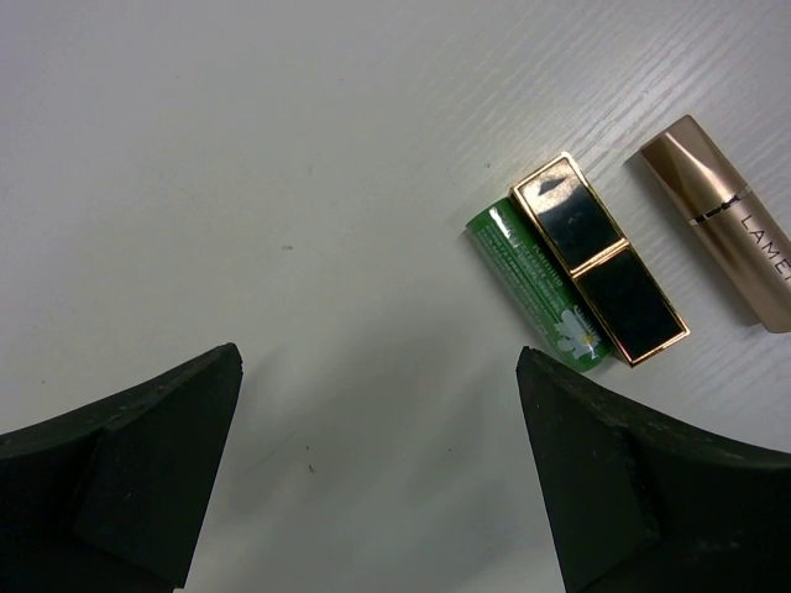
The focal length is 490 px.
> How wide do my fingers need to spread to hold the small green tube at pixel (512, 247)? In meters, please. Leave out the unit.
0.018
> How far is the rose-gold lipstick tube at pixel (710, 192) from me, looking through this camera? In meters, please. Leave out the unit.
0.161
> What's the span of the small green tube at pixel (512, 247) along its longest direction? In meters, please. Leave out the unit.
0.067
> distance the small green tube at pixel (512, 247) and the rose-gold lipstick tube at pixel (710, 192)
In meters, please. Leave out the unit.
0.067
